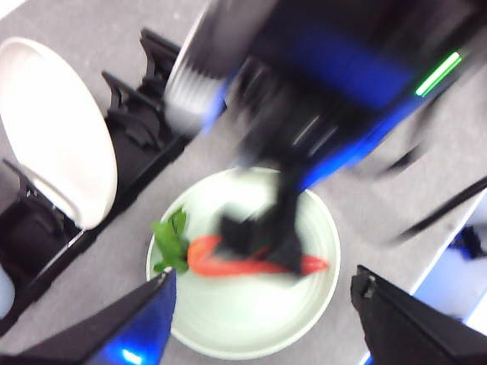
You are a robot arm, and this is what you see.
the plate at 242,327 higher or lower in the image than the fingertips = lower
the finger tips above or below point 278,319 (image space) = above
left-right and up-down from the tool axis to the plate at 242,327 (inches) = 0.9 left, 6.9 down
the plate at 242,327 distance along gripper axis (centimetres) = 19.6
